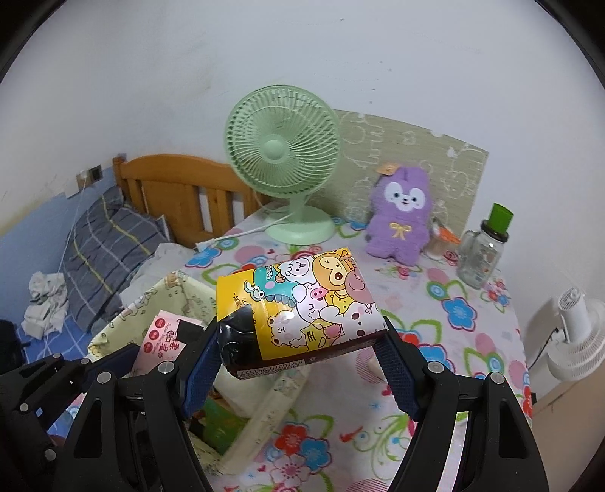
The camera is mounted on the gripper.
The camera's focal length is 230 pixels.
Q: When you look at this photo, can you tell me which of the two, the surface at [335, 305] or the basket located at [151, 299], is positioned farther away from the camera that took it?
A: The basket located at [151, 299].
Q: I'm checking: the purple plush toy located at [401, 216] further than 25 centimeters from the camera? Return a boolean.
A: True
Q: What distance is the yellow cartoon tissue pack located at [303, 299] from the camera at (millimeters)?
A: 103 millimeters.
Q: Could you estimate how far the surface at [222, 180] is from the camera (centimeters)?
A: 67.5 centimeters.
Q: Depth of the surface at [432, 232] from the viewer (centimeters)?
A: 46.8 centimeters.
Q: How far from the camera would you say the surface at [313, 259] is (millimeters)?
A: 113 millimeters.
